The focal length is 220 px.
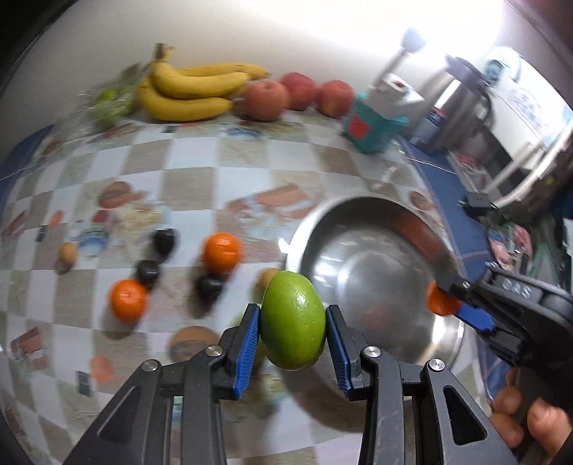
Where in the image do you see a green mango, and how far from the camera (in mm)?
(293,320), 101 mm

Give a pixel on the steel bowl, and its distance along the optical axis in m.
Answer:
(379,229), 0.262 m

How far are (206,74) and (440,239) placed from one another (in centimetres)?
43.1

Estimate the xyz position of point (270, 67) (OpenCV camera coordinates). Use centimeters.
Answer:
(-3.7, -36.0, 31.5)

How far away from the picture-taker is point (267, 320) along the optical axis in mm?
106

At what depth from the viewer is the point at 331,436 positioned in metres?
0.15

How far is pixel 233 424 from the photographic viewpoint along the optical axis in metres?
0.14

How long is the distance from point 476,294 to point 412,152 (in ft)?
1.32

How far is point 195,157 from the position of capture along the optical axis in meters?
0.24

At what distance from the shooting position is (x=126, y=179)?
0.21 m

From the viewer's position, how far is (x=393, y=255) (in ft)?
0.84

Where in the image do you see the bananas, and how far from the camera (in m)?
(193, 89), 0.233 m

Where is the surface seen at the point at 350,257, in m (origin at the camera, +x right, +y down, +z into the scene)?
(0.068, 0.006, 0.239)

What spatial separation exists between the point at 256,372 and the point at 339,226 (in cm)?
17.3

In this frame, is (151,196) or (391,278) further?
(391,278)

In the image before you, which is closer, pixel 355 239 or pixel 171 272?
pixel 171 272

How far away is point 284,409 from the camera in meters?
0.16

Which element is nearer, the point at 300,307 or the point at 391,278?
the point at 300,307

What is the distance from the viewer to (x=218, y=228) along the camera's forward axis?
21.3cm

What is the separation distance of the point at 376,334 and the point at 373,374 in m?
0.16
